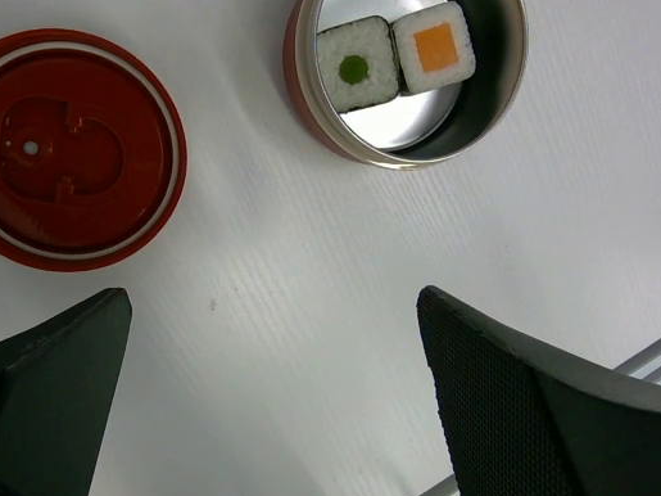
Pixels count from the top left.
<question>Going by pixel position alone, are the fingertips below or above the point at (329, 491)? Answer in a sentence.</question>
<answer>In the camera image, the fingertips are above the point at (329, 491).</answer>
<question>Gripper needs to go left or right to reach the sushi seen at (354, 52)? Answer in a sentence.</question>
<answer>The lateral correction needed for the sushi seen at (354, 52) is to the right.</answer>
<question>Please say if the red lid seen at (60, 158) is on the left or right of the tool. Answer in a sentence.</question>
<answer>Measured against the claw, the red lid seen at (60, 158) lies left.</answer>
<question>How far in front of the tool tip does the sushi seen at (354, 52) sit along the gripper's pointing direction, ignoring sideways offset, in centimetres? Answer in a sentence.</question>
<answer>Moving straight along its axis, the tool tip reaches the level of the sushi seen at (354, 52) after 14.3 cm.</answer>
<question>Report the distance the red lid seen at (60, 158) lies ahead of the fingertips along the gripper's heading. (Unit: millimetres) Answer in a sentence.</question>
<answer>Projected onto the approach axis, the distance from the fingertips to the red lid seen at (60, 158) comes to 110 mm.</answer>
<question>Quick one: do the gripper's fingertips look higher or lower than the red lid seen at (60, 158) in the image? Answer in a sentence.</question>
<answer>In the image, the gripper's fingertips appear lower than the red lid seen at (60, 158).</answer>
